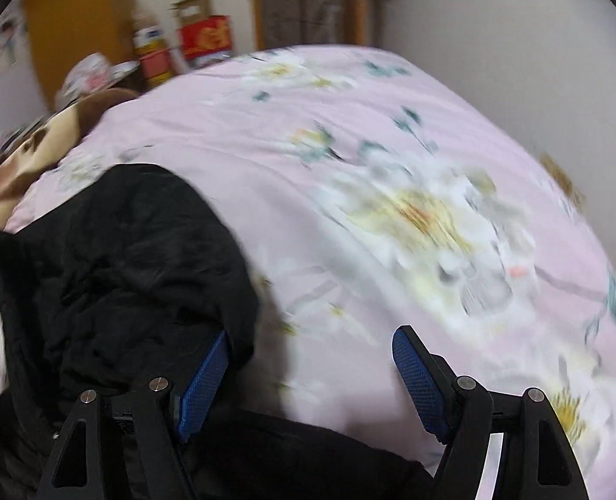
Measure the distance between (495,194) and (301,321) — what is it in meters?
0.212

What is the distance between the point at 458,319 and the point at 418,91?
1.234 ft

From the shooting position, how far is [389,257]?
0.626 ft

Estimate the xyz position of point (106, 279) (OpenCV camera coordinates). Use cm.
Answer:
(-16.3, 2.2, 16.8)

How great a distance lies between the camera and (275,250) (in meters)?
0.212

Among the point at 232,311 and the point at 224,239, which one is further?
the point at 224,239

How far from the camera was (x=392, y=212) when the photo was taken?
8.46 inches

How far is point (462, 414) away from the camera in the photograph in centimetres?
5.6

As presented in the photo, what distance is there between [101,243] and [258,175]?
0.559 ft

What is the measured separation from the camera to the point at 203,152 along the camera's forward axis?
306mm

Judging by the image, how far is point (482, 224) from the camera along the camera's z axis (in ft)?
0.620

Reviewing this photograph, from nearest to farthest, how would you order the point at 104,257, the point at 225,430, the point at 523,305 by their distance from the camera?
the point at 225,430
the point at 523,305
the point at 104,257

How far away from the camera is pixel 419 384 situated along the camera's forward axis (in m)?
0.082

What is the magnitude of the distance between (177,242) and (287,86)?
437 mm

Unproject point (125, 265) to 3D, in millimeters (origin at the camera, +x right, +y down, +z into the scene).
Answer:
(-138, 10, 166)

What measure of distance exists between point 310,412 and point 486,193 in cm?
23.7

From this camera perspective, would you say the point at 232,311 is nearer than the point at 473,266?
Yes

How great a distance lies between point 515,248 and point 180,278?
25.1 cm

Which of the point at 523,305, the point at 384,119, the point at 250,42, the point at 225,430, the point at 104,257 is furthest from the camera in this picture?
the point at 250,42

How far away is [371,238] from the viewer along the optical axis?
204 millimetres

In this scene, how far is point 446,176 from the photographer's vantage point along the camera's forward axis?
22.6cm

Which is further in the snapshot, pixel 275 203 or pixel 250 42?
pixel 250 42

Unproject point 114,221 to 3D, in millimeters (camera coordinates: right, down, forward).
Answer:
(-178, -29, 196)
